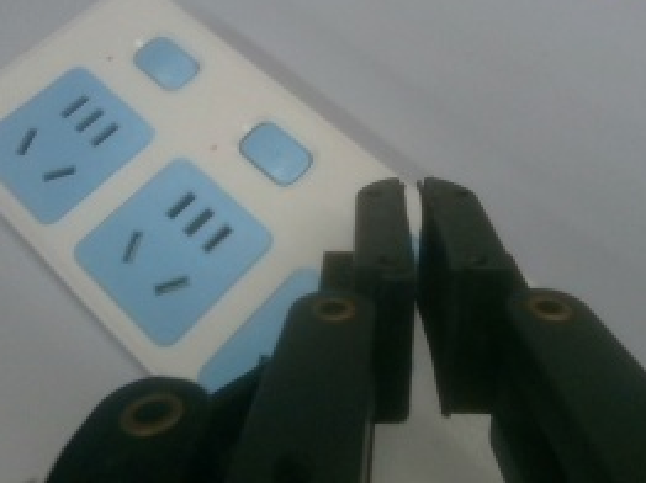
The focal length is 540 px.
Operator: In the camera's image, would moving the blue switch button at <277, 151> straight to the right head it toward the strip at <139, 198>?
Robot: No
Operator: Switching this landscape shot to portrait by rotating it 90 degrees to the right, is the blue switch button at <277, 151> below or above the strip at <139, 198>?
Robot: Below
